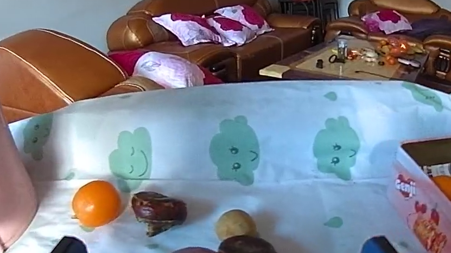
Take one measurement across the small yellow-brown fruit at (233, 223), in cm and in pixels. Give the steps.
Actual size ≈ 2.7 cm
Opposite edges: (215, 226), (254, 221)
Apparent size = √((254 − 215)² + (226 − 221)²) = 39 px
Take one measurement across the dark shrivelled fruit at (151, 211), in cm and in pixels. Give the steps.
Actual size ≈ 3.5 cm
Opposite edges: (136, 218), (180, 199)
Apparent size = √((180 − 136)² + (218 − 199)²) = 48 px
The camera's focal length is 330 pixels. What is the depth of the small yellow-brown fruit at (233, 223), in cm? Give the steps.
Distance from the camera = focal length × actual size ÷ apparent size = 330 × 2.7 ÷ 39 = 22.8 cm
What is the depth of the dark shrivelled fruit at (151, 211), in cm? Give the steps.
Distance from the camera = focal length × actual size ÷ apparent size = 330 × 3.5 ÷ 48 = 24.1 cm
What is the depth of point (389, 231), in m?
0.22
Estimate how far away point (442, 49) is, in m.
2.66
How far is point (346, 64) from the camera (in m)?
1.77
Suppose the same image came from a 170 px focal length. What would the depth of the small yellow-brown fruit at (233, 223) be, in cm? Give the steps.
Distance from the camera = focal length × actual size ÷ apparent size = 170 × 2.7 ÷ 39 = 11.8 cm
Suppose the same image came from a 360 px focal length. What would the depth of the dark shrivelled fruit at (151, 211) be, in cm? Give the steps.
Distance from the camera = focal length × actual size ÷ apparent size = 360 × 3.5 ÷ 48 = 26.2 cm
